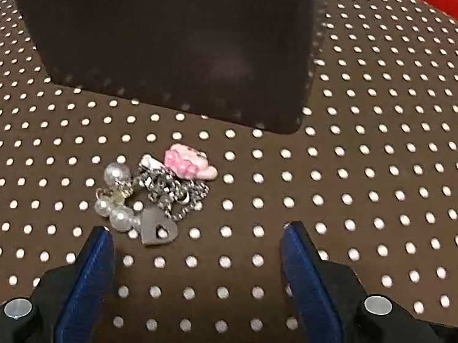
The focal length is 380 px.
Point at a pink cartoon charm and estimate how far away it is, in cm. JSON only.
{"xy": [185, 160], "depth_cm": 15.0}
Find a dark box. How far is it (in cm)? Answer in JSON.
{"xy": [185, 10], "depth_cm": 13.2}
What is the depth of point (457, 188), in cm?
13.5
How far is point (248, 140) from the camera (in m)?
0.17
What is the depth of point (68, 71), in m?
0.19
